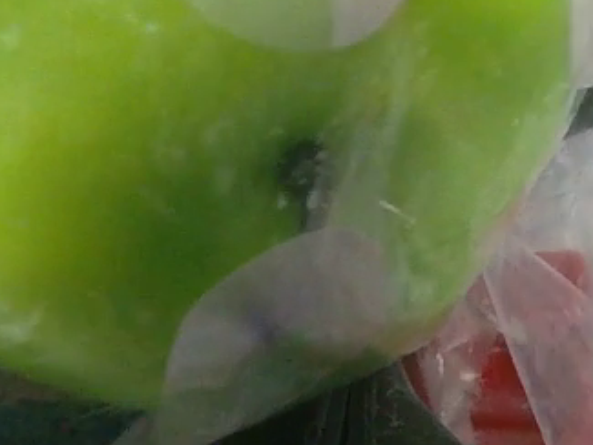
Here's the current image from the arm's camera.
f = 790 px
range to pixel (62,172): 9.0 centimetres
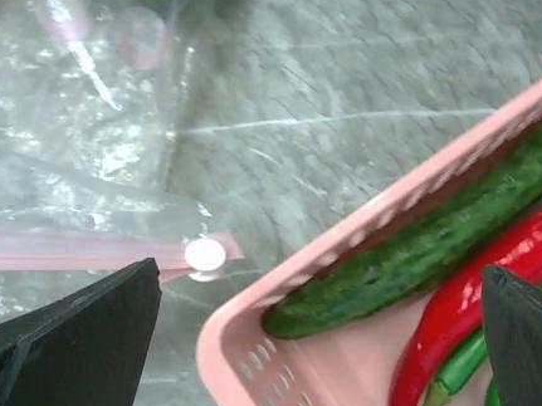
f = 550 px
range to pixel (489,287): 13.4 centimetres
